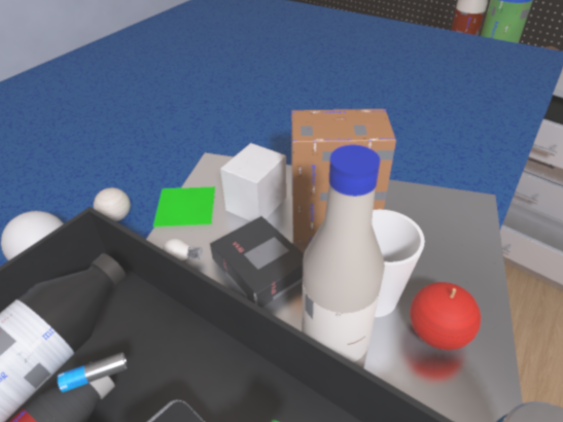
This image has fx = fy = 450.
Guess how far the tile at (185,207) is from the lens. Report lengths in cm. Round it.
roughly 58 cm
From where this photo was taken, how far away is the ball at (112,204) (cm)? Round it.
roughly 54 cm
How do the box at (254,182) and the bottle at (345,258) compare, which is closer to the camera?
the bottle
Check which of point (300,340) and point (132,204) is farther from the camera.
point (132,204)
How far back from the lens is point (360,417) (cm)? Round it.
roughly 37 cm
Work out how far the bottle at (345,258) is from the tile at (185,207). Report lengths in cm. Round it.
roughly 33 cm
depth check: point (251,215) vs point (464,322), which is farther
point (251,215)
